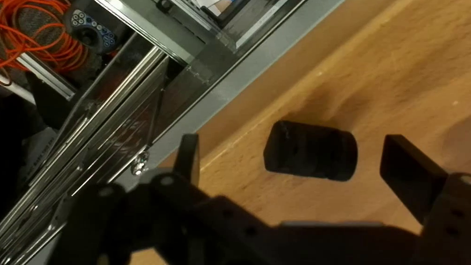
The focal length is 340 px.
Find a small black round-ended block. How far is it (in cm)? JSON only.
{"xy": [310, 151], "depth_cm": 17.0}
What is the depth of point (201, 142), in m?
0.219
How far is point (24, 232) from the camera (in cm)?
50.5
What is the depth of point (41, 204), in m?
0.521
